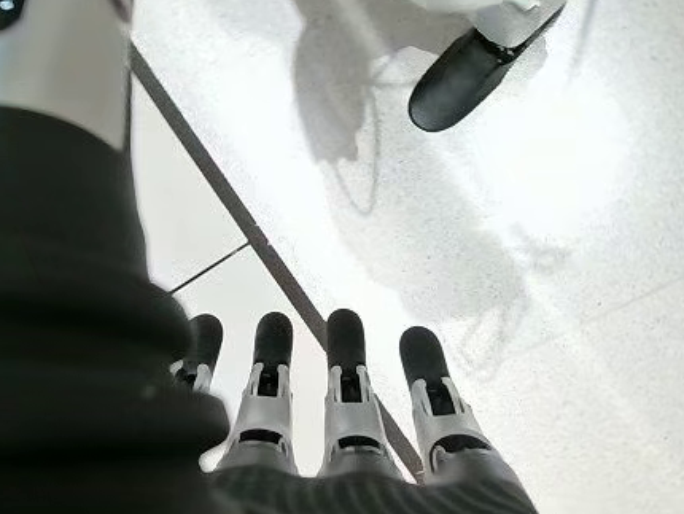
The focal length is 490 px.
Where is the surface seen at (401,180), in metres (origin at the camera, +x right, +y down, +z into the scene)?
(0.067, -0.088, 0.579)

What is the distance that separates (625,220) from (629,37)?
179mm

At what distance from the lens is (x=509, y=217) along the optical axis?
1.880 feet

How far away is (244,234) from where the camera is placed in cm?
58.2

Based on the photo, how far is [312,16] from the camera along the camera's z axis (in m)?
0.549

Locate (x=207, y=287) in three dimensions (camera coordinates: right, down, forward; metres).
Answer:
(-0.126, 0.028, 0.455)

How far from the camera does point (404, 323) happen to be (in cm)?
62.4

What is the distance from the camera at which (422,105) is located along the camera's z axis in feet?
1.731

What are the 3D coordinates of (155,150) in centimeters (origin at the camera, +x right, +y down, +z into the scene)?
(-19.4, -11.0, 49.4)

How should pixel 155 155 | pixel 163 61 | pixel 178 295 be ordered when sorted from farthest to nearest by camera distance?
pixel 163 61, pixel 155 155, pixel 178 295

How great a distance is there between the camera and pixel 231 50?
1.870 feet

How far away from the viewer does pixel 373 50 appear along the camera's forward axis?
1.799 ft

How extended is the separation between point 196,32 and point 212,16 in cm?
2.7

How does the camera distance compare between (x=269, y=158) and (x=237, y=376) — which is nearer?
(x=237, y=376)

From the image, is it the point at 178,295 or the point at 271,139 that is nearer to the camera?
the point at 178,295

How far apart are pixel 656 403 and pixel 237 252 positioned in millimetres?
484

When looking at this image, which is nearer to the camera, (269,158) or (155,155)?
(155,155)

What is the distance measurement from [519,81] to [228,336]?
0.391 m

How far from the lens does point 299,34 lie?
0.555 metres

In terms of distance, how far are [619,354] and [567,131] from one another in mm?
250

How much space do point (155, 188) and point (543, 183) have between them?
0.403 m

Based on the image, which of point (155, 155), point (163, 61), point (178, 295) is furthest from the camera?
point (163, 61)

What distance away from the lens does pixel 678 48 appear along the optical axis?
51.0 centimetres
